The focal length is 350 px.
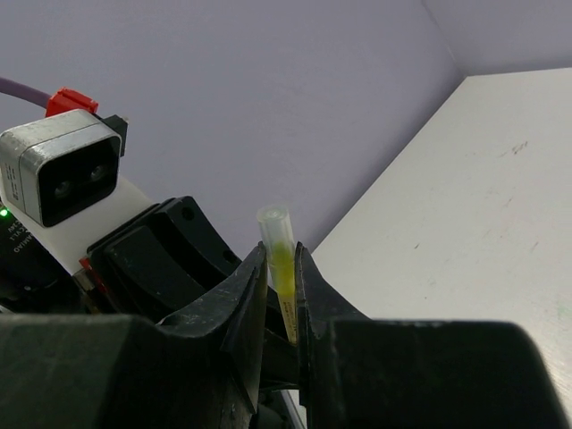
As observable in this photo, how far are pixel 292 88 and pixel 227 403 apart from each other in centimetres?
66.4

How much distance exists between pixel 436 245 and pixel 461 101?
36.1 centimetres

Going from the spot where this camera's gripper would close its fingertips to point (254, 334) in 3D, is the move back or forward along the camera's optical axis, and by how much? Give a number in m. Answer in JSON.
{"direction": "back", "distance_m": 0.049}

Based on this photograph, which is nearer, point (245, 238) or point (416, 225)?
point (416, 225)

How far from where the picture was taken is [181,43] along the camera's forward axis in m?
0.591

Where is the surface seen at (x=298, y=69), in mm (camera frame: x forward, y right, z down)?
(667, 9, -273)

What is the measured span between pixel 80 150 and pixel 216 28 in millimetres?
541

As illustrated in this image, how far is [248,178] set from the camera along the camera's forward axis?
690 millimetres

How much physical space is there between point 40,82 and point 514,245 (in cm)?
72.3

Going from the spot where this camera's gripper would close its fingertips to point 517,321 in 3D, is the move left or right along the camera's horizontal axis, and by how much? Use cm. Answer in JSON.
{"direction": "right", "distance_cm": 25.6}

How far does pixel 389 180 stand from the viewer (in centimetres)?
72.9

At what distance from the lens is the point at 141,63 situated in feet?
1.898

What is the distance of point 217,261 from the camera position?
0.190 metres

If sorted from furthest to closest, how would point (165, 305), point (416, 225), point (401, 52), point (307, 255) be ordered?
point (401, 52), point (416, 225), point (165, 305), point (307, 255)

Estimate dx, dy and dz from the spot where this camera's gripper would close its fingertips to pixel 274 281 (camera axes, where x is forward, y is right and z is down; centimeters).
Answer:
(0.2, -0.3, 1.1)

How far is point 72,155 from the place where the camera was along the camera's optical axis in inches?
5.81

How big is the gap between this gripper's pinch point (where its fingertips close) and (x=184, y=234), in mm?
64

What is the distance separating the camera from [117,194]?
0.615 feet

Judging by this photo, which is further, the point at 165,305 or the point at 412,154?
the point at 412,154

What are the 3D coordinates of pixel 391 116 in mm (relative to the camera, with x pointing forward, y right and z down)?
(759, 212, -207)

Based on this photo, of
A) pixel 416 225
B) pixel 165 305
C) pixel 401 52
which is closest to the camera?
pixel 165 305

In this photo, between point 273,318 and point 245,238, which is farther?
point 245,238

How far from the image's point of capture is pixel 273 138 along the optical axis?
0.686 meters

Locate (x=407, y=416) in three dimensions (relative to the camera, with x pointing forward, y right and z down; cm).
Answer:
(2.9, 0.9, 1.7)

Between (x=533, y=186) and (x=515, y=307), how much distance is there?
0.183 m

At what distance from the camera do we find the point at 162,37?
1.900 feet

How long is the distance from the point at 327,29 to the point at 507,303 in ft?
1.825
